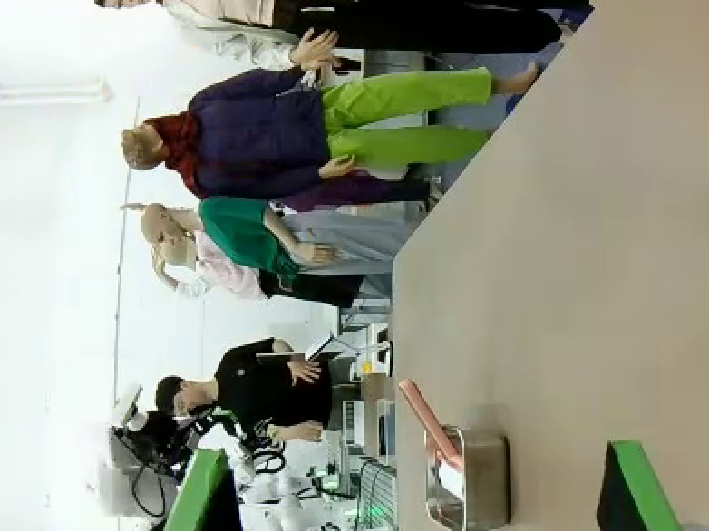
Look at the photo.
Operator: Estimate the distance between the camera and the table at [664, 243]. Answer in centimeters.
Robot: 42.1 centimetres.
Operator: Estimate how far from the lens the spot at [120, 125] is. Answer in centimeters.
Robot: 521.6 centimetres.
Operator: Quick one: the spot at [655, 29] or the spot at [590, 254], which is farther out from the camera?
Robot: The spot at [590, 254].
Operator: How far from the camera would you say the spot at [570, 270] is in centimeters?
Robot: 56.8 centimetres.
Operator: How far from the camera would you say the spot at [548, 419] is in centimeters?
Robot: 60.2 centimetres.
Operator: Give the depth of the spot at [102, 113] relative to the camera. Answer in centimeters.
Robot: 519.9 centimetres.
